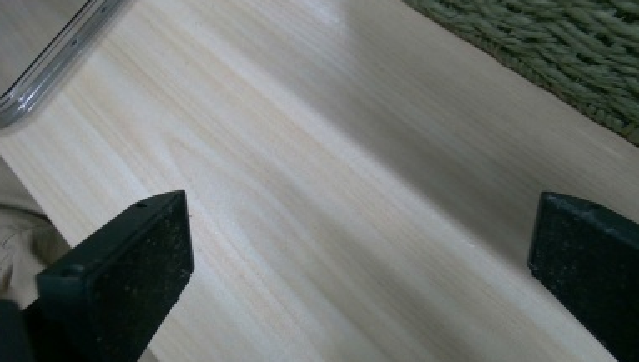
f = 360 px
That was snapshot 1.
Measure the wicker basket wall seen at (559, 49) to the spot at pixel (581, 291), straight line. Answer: 7.8 centimetres
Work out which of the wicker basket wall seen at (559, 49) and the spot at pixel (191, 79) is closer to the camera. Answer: the wicker basket wall seen at (559, 49)
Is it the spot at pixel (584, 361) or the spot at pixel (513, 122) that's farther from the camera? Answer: the spot at pixel (513, 122)
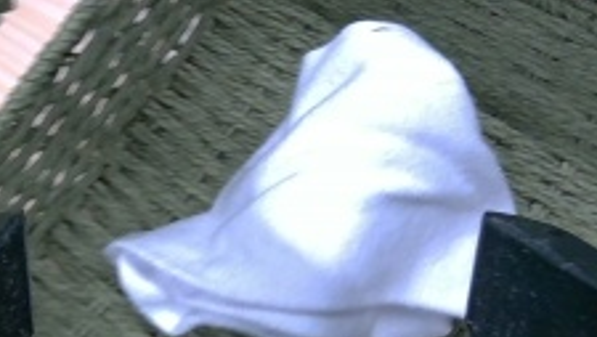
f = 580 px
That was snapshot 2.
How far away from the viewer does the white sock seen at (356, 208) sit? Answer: 14.4 centimetres
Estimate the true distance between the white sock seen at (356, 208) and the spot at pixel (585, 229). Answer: 10.1 centimetres
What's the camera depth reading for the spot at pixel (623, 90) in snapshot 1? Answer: 10.9 centimetres
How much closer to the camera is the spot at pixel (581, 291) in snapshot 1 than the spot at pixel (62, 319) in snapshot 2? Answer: 11.9 centimetres
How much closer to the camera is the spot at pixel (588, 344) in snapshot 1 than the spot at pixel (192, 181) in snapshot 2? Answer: 9.2 centimetres
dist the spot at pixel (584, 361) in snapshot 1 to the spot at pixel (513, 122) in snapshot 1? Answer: 8.5 centimetres
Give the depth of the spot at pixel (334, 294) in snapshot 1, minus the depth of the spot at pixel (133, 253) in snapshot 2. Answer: -3.2 centimetres
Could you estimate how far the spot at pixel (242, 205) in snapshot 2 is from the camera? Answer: 16.0 centimetres
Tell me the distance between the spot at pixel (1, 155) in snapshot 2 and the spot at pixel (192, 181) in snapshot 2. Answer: 7.2 centimetres
